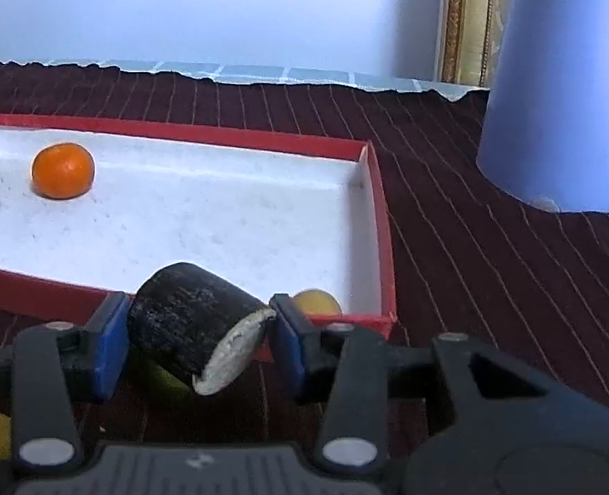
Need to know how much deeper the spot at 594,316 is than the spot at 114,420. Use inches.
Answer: 3.0
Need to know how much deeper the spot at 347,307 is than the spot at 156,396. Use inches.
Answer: 2.5
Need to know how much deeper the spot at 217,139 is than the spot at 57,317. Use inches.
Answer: 5.8
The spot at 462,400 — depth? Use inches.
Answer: 2.9
